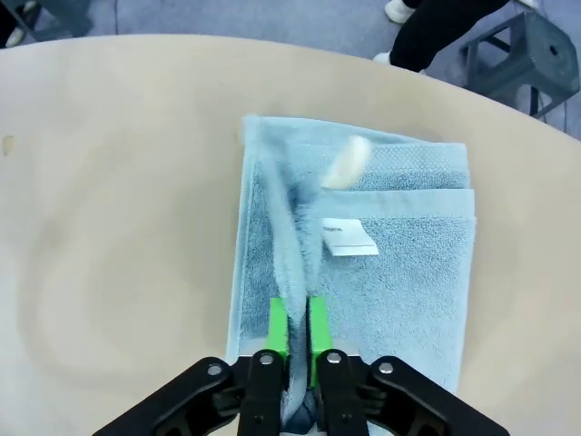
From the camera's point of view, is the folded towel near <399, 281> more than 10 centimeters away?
yes
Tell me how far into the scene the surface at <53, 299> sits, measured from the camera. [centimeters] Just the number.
21.6
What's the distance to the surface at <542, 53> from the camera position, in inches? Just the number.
26.4
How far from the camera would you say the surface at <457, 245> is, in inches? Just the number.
8.0
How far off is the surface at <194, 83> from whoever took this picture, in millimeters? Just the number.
211
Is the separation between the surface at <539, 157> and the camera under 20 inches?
yes
